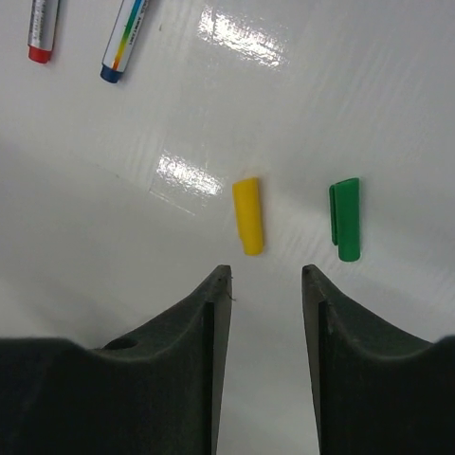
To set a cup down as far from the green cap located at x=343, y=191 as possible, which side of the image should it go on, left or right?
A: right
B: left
B
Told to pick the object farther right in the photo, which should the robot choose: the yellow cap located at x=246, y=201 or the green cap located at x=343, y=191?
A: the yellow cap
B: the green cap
B
